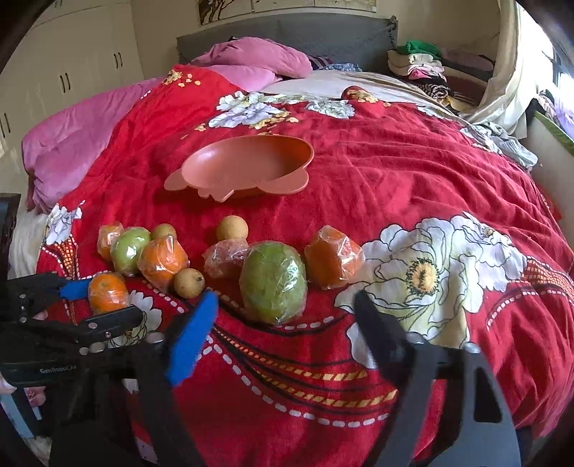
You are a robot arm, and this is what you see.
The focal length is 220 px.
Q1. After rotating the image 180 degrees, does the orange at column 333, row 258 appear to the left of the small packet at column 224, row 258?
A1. Yes.

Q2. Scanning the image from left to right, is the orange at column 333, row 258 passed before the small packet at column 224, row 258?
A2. No.

